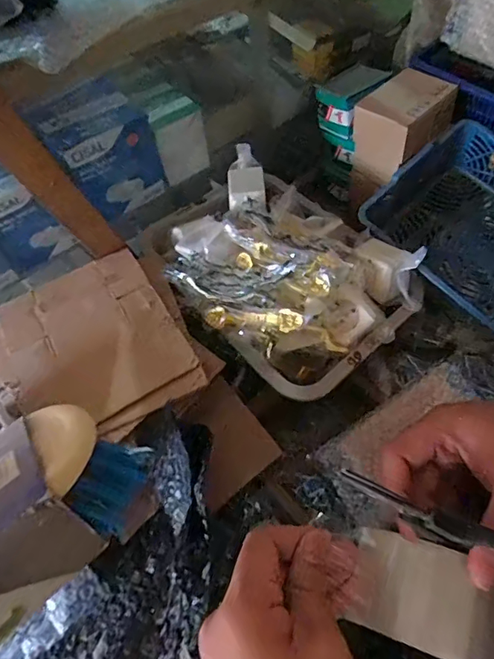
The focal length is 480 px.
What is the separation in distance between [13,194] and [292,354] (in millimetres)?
341

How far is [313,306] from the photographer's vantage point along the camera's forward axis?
0.52 metres

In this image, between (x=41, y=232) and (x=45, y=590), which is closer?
(x=45, y=590)

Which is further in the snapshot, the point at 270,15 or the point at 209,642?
the point at 270,15

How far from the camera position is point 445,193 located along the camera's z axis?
651mm

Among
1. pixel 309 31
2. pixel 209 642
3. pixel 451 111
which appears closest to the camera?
pixel 209 642

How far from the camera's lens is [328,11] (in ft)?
2.06

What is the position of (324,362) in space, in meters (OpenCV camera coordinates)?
(0.086, 0.034, 0.529)

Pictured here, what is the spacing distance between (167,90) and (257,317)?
1.061 ft

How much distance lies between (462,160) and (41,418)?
25.06 inches

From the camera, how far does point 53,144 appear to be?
0.50 metres

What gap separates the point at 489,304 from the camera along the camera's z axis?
594mm

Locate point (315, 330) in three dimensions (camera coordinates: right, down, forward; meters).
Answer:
(0.077, -0.001, 0.523)

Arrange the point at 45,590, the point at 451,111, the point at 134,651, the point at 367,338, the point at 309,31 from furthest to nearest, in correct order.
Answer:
the point at 309,31 > the point at 451,111 > the point at 367,338 > the point at 134,651 > the point at 45,590

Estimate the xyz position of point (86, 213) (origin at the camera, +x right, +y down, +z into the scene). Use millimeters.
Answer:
(-176, -131, 534)

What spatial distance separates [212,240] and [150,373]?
166 mm

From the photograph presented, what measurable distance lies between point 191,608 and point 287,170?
24.36 inches

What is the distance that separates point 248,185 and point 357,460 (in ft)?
1.18

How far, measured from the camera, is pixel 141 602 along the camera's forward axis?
0.37 meters

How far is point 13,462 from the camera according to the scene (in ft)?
0.62

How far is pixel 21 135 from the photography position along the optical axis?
1.387 feet

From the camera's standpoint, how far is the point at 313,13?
637 mm

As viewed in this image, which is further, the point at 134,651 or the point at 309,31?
the point at 309,31
